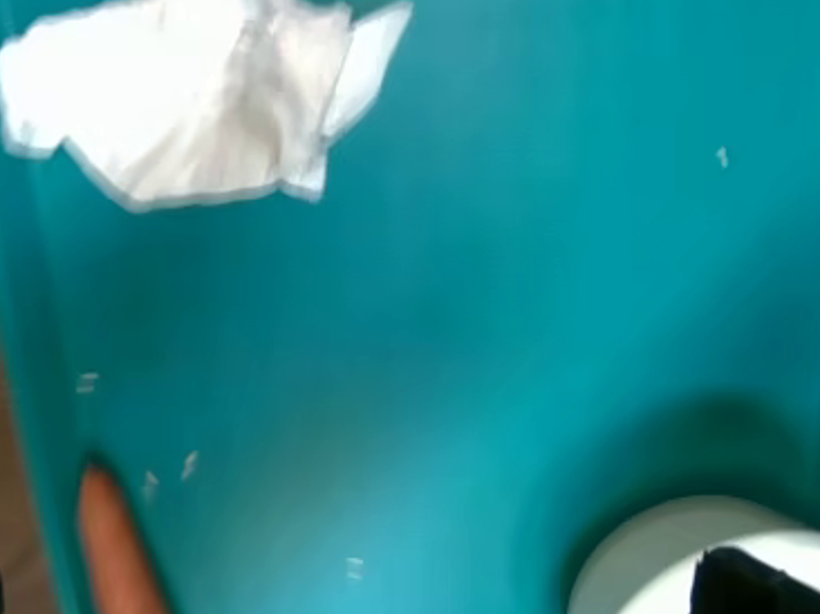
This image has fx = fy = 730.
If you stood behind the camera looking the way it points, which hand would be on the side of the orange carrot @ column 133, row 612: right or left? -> Left.
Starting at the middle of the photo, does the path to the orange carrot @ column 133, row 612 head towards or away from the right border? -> Away from.
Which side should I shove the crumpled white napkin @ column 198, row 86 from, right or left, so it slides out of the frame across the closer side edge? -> Right.
